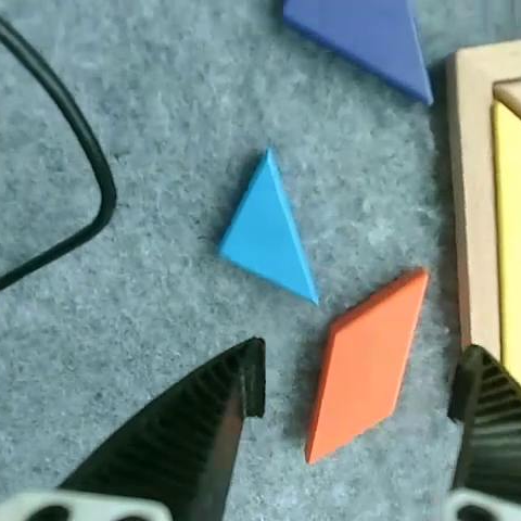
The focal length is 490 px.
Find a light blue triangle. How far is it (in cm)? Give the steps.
Pixel: (267, 232)
Endpoints: (218, 249), (296, 224)
Size in the image = sqrt((296 - 218)^2 + (249 - 224)^2) = 82 px
Actual size ≈ 2.4 cm
Depth = focal length * actual size / size in the image = 490 * 2.4 / 82 = 14.3 cm
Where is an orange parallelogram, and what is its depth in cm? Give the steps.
Pixel: (365, 364)
Endpoints: (323, 354), (404, 375)
Size in the image = sqrt((404 - 323)^2 + (375 - 354)^2) = 84 px
Actual size ≈ 2.7 cm
Depth = focal length * actual size / size in the image = 490 * 2.7 / 84 = 15.8 cm
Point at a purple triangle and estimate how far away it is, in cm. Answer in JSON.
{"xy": [365, 33], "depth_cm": 12.8}
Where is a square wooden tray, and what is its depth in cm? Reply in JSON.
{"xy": [470, 195], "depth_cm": 14.1}
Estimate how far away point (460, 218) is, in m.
0.146
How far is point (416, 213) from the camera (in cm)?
15.1
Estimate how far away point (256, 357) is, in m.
0.118
